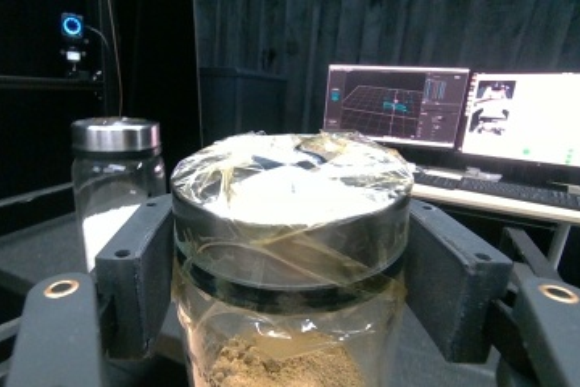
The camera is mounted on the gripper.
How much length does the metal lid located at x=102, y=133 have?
About 4.7 centimetres

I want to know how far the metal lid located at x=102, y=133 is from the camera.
About 19.4 centimetres

